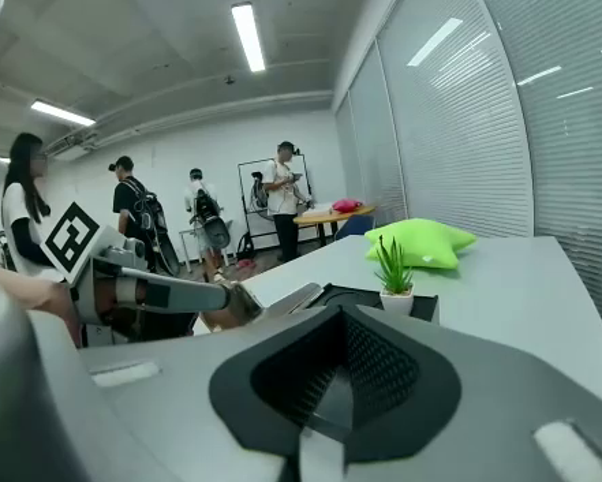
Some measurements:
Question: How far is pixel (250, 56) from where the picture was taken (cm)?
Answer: Approximately 200.6 cm

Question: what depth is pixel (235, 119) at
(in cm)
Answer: Approximately 345.0 cm

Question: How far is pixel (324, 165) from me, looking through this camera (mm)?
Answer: Approximately 3544 mm

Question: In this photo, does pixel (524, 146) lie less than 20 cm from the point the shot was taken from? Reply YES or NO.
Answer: NO

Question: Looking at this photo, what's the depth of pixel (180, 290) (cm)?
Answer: Approximately 18.2 cm

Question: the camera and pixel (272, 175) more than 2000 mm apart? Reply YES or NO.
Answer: YES

